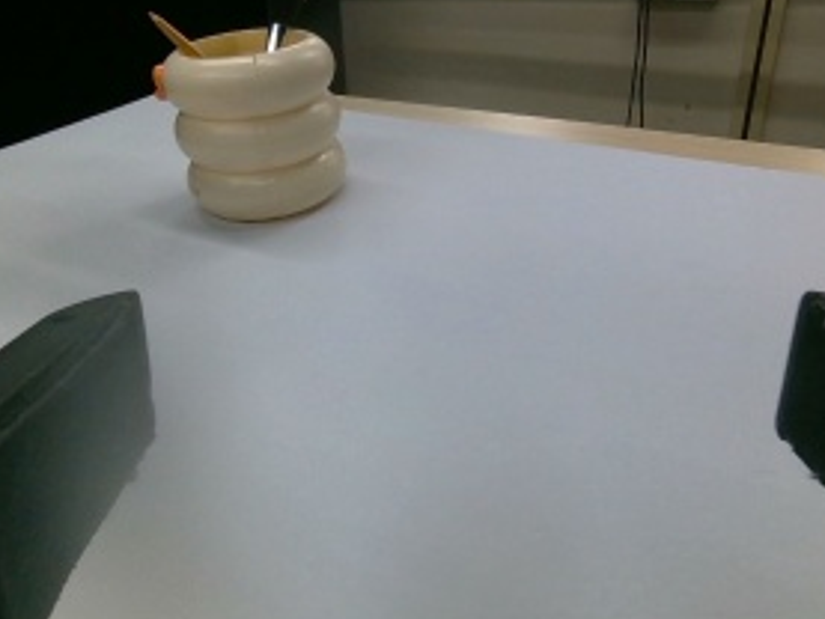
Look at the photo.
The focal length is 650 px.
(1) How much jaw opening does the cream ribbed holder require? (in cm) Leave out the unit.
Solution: 9.7
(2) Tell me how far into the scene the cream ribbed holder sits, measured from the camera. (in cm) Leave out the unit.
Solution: 35.4
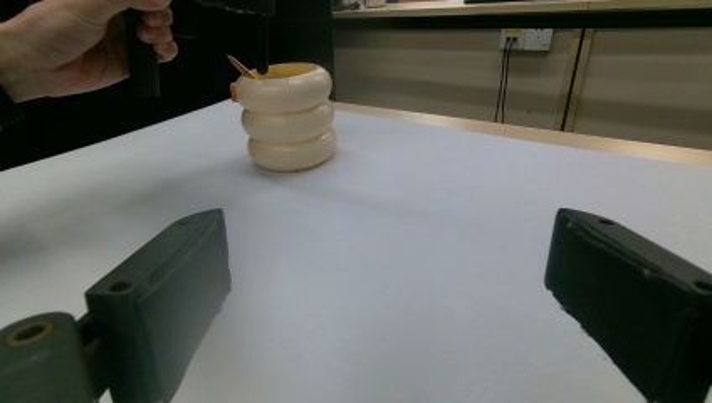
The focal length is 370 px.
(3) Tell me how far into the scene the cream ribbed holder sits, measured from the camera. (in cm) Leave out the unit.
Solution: 35.8
